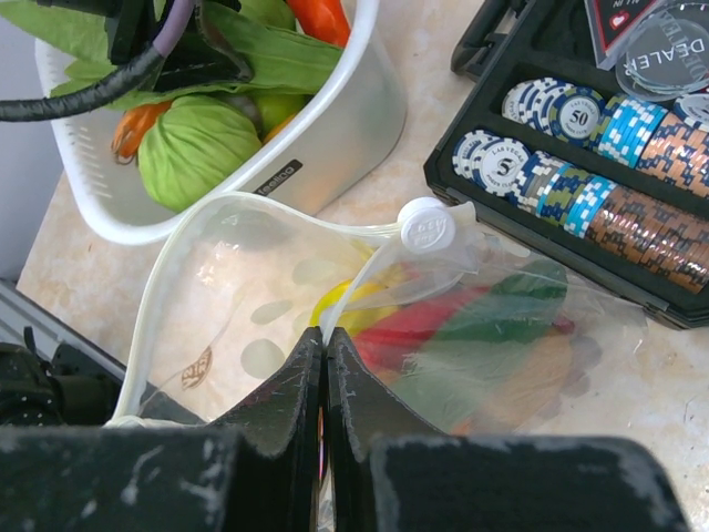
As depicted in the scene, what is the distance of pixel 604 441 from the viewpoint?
0.03 meters

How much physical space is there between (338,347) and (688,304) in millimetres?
245

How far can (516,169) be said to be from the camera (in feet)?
1.10

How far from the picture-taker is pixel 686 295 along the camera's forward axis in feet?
0.90

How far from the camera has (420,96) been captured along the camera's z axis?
0.43 metres

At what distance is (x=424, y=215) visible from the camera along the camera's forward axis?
149mm

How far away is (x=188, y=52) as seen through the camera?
319 mm

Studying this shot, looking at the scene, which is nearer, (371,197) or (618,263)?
(618,263)

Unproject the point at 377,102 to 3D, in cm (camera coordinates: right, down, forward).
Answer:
(1.6, -12.0, 35.4)

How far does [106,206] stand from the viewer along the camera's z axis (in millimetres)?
372

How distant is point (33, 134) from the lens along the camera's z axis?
65.9 cm

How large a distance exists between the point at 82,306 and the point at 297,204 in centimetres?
34.6

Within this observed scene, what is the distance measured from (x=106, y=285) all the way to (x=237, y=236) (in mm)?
428

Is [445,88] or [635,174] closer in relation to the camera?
[635,174]

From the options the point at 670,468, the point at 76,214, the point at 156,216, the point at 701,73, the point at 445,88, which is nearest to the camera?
the point at 701,73

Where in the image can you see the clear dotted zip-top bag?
[234,288]

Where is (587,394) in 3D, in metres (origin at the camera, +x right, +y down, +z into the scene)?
(0.160, 0.088, 0.332)

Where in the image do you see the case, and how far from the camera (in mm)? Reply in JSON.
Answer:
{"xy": [600, 166], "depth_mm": 305}

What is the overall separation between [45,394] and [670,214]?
1.639 ft
